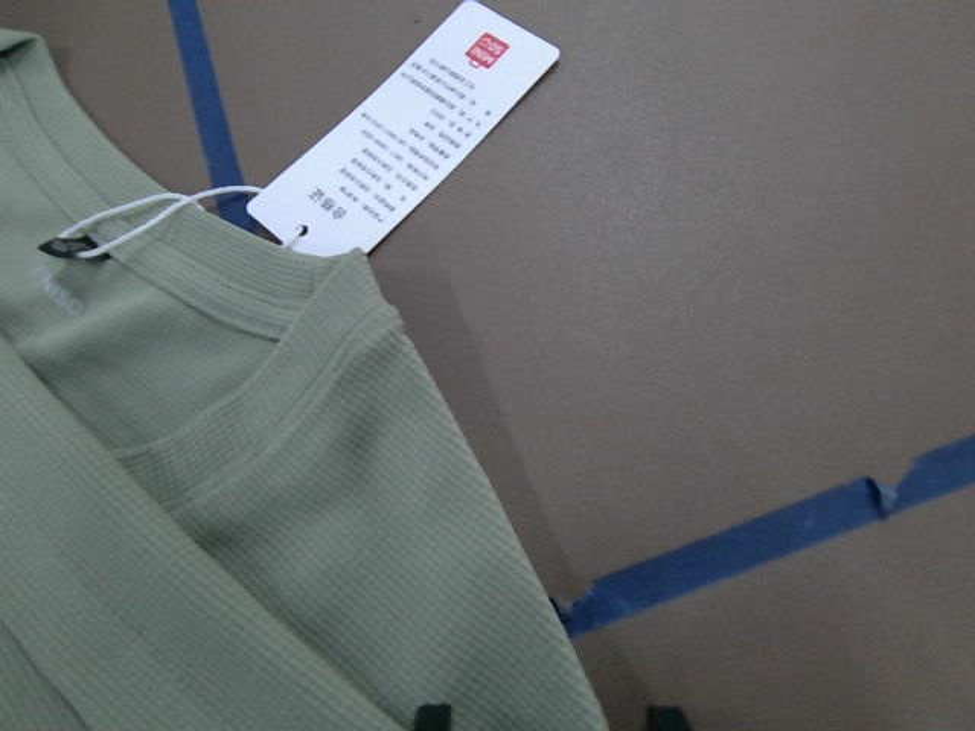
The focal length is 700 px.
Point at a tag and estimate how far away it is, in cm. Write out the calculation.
Pixel: (357, 183)
Edge pixels: (305, 230), (520, 29)
Apparent size = √((520 - 305)² + (230 - 29)²) = 294 px
Real size ≈ 9.3 cm
Depth = focal length × real size / apparent size = 700 × 9.3 / 294 = 22.1 cm
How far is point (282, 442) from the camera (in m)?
0.18
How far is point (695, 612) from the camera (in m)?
0.16
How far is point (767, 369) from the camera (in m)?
0.17
